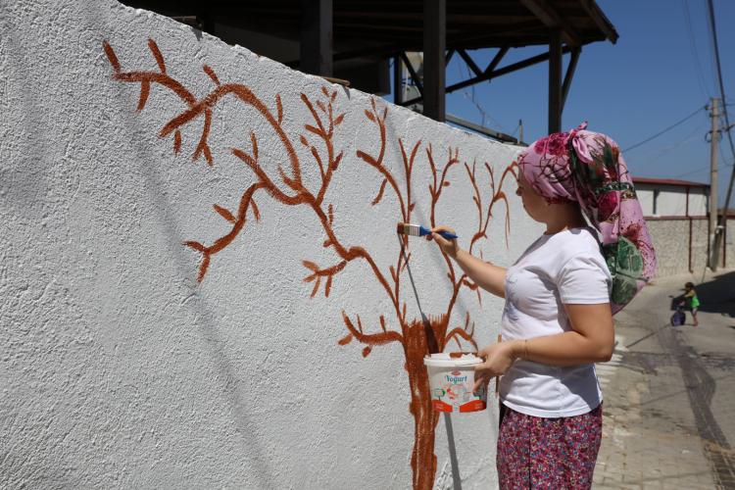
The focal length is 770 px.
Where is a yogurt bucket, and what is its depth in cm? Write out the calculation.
Location: (455, 383)
Endpoints: (435, 354), (472, 411)
Size in pixels = √((472 − 435)² + (411 − 354)²) = 68 px
True size ≈ 23.6 cm
Depth = focal length × true size ÷ size in pixels = 770 × 23.6 ÷ 68 = 267.2 cm
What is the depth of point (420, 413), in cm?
319.5
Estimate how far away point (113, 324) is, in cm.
200.9
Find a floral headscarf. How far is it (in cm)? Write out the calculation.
Location: (599, 201)
Endpoints: (554, 134), (646, 281)
Size in pixels = √((646 − 554)² + (281 − 134)²) = 173 px
True size ≈ 55.0 cm
Depth = focal length × true size ÷ size in pixels = 770 × 55.0 ÷ 173 = 244.8 cm
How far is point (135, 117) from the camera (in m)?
2.056
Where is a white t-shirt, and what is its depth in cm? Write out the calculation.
Location: (547, 316)
Endpoints: (541, 416), (563, 231)
Size in pixels = √((563 − 541)² + (416 − 231)²) = 186 px
True size ≈ 58.9 cm
Depth = focal length × true size ÷ size in pixels = 770 × 58.9 ÷ 186 = 243.8 cm
